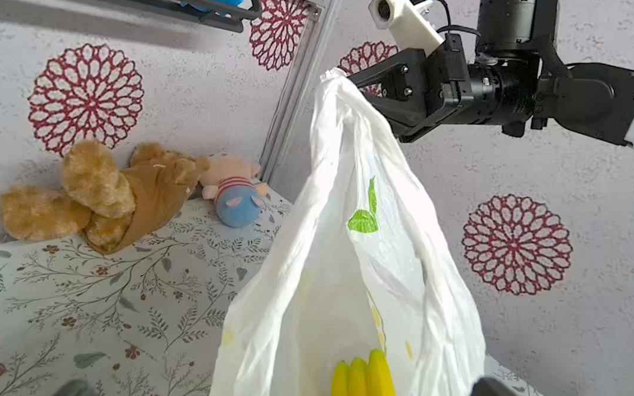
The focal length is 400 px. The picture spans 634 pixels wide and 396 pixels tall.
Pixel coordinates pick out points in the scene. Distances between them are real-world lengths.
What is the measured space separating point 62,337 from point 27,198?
0.542 feet

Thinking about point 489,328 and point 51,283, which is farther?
point 489,328

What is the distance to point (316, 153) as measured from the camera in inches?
8.09

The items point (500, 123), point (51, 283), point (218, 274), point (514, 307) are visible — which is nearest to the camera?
point (500, 123)

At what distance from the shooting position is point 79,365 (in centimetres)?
40.9

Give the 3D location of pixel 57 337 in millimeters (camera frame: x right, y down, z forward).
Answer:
(-283, 141, 424)

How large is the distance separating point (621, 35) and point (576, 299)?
1.324ft

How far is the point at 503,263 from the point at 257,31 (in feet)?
2.013

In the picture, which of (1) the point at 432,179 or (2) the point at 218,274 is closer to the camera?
(2) the point at 218,274

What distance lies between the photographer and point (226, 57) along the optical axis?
0.703 metres

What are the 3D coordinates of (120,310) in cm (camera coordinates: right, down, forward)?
(-24.3, 12.9, 48.4)

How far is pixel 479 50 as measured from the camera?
1.226 ft

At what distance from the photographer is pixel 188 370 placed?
456mm

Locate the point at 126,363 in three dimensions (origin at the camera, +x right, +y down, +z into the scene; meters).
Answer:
(-0.209, 0.169, 0.433)

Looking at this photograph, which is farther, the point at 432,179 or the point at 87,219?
the point at 432,179

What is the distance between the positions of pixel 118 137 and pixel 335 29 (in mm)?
511

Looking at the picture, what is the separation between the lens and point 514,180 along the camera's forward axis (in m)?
0.731

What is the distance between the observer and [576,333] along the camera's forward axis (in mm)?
719

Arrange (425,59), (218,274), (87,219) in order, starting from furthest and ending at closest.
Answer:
1. (218,274)
2. (87,219)
3. (425,59)

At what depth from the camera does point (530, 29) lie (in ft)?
1.157

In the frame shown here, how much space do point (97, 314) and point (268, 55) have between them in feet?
1.773

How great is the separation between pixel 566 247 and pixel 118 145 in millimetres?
758

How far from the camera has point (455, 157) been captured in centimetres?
77.8
